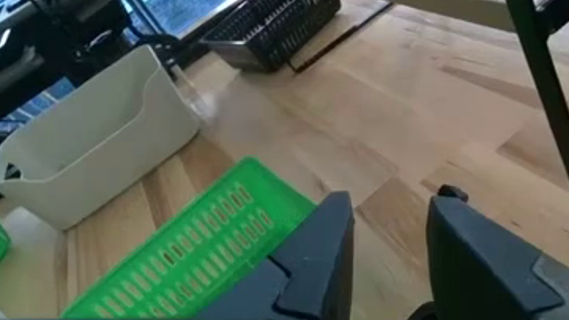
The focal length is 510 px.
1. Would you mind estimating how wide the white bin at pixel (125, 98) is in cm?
~18.5 cm.
